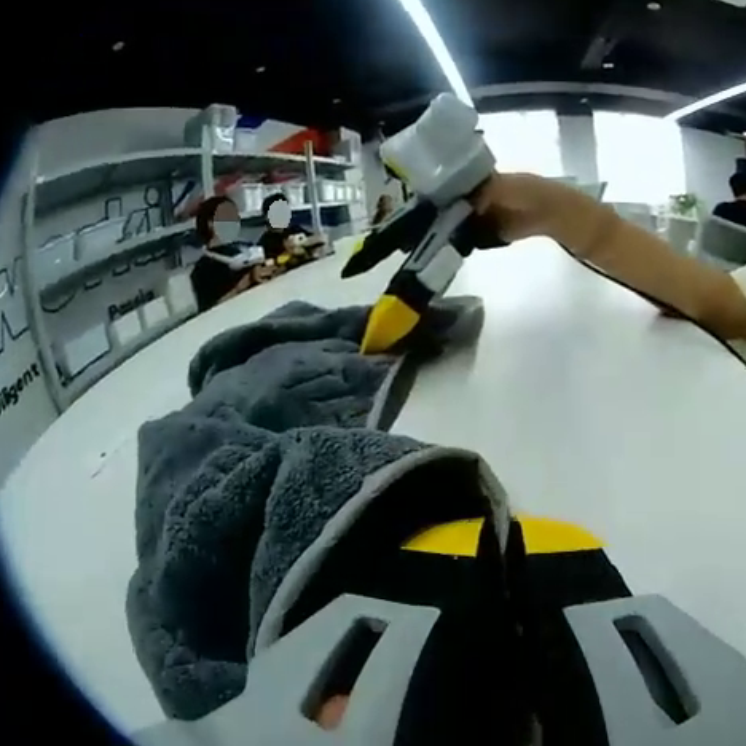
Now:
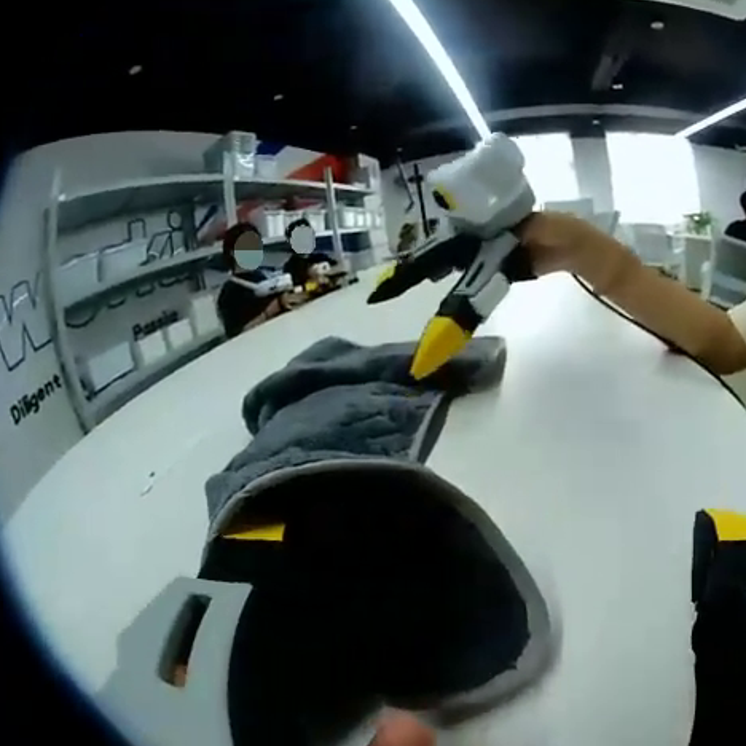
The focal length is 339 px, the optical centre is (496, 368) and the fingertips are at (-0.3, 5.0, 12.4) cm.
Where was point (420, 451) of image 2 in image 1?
[381, 417]
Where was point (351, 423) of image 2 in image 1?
[295, 384]
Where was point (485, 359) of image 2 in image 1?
[460, 314]
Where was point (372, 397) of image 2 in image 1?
[323, 355]
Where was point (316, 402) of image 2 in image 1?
[261, 361]
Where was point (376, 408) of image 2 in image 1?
[327, 367]
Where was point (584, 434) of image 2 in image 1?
[575, 400]
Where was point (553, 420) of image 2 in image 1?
[539, 383]
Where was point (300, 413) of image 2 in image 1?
[242, 373]
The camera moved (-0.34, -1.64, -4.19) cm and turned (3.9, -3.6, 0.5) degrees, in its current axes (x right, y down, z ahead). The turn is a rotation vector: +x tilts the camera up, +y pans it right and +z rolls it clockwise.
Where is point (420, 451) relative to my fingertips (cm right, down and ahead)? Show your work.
Match in image 1: (381, 417)
Lens distortion: too large to triangulate
Estimated depth: about 24.5 cm
Right of the camera: about -5.8 cm
Down from the camera: about 6.3 cm
From the fingertips = (right, down, depth) - fingertips = (-5.8, 6.3, 24.5) - (-0.3, 5.0, 12.4) = (-5.5, 1.3, 12.1) cm
Between the fingers? no
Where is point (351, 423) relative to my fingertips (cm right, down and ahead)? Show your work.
Match in image 1: (295, 384)
Lens distortion: too large to triangulate
Estimated depth: about 21.7 cm
Right of the camera: about -10.1 cm
Down from the camera: about 3.8 cm
From the fingertips = (right, down, depth) - fingertips = (-10.1, 3.8, 21.7) - (-0.3, 5.0, 12.4) = (-9.8, -1.2, 9.3) cm
Between the fingers? no
